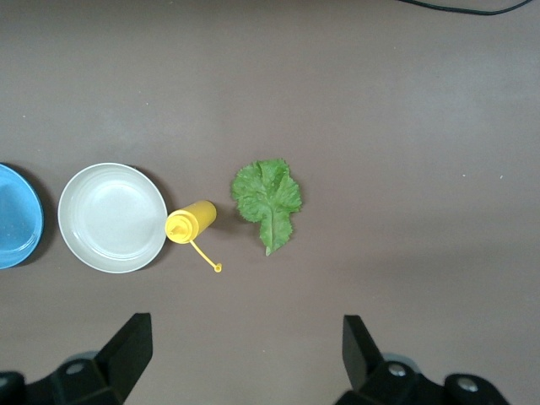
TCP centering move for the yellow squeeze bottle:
4 inches to the left; 0 inches up
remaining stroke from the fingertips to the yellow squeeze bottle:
11 inches
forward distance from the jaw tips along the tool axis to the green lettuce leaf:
16 inches
